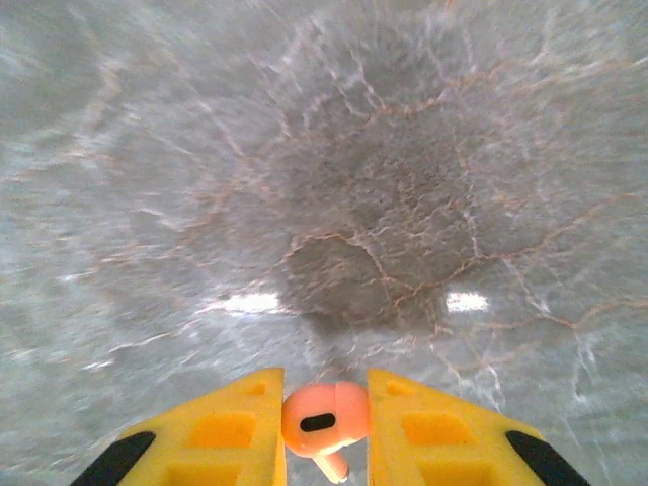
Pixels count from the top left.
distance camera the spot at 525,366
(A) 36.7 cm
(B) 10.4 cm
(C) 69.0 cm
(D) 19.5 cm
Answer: B
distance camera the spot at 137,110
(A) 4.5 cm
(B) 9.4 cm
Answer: B
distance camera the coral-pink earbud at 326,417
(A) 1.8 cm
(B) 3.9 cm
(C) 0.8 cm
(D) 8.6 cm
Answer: D
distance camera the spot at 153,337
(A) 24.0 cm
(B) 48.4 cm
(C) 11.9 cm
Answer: C
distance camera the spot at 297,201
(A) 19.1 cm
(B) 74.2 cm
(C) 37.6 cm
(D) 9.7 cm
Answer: D
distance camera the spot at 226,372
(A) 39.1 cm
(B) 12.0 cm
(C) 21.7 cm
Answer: B
